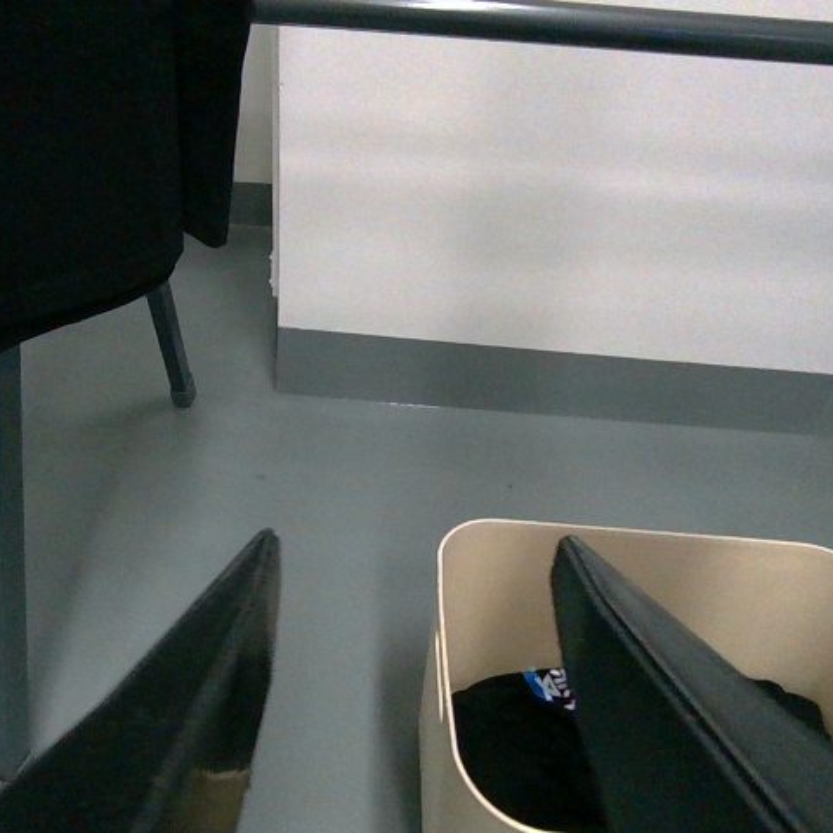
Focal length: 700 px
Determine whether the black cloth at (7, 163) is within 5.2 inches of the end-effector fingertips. No
